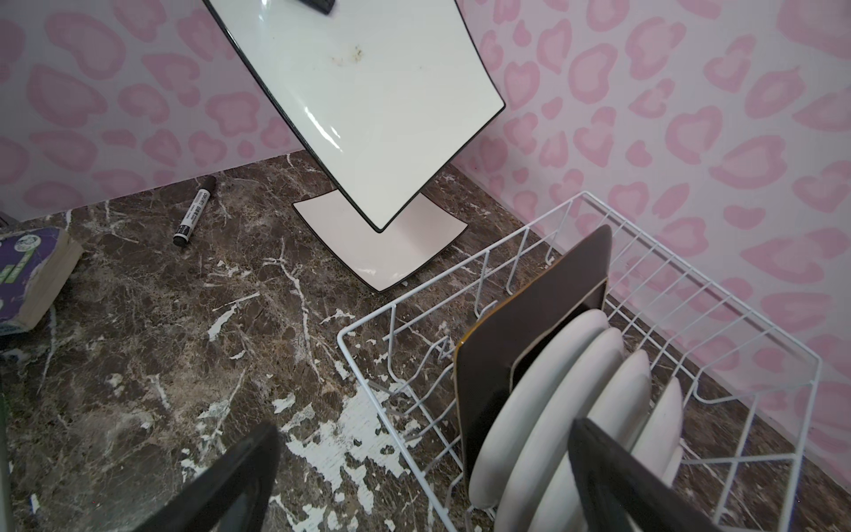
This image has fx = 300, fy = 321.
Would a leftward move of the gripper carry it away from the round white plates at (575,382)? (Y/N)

Y.

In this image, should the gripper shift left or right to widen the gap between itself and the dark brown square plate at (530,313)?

Left.

